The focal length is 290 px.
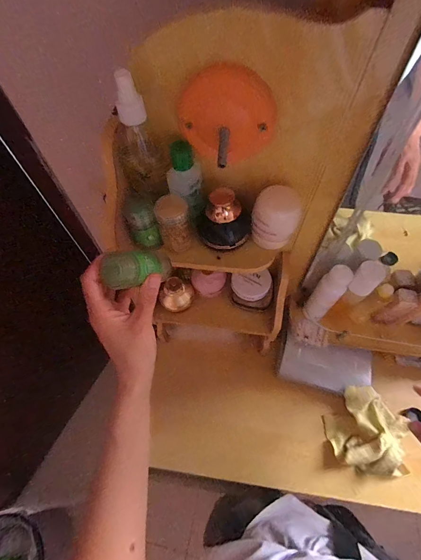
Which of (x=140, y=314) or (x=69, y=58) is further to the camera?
(x=69, y=58)

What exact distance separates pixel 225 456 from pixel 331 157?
22.41 inches

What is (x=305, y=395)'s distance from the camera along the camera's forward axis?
623mm

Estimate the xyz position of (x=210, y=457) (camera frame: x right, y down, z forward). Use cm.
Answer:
(0.0, 35.8, 59.4)

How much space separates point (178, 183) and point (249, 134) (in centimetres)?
9.7

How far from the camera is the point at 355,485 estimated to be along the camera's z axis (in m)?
0.562

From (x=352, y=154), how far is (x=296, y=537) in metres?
0.483

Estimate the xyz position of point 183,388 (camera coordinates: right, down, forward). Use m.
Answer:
(-0.059, 0.240, 0.649)

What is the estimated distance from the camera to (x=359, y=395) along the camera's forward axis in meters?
0.603

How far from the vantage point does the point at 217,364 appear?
0.664 meters

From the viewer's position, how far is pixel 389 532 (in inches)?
42.55

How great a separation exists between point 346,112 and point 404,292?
37.4 centimetres

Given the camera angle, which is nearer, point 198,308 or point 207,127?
point 207,127

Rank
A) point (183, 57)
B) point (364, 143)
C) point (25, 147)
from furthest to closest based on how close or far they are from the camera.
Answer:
point (25, 147) → point (364, 143) → point (183, 57)

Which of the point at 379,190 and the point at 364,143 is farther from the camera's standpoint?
the point at 379,190

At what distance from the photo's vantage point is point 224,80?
291 millimetres

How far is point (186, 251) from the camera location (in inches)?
15.40

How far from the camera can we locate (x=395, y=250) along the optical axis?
0.791 metres

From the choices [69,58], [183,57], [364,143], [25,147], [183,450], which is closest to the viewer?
[183,57]

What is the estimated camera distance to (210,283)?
21.53 inches

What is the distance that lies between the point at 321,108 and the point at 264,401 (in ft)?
1.777

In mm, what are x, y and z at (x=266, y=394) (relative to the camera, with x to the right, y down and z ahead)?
(119, 245, 629)

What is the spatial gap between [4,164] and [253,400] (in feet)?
2.049
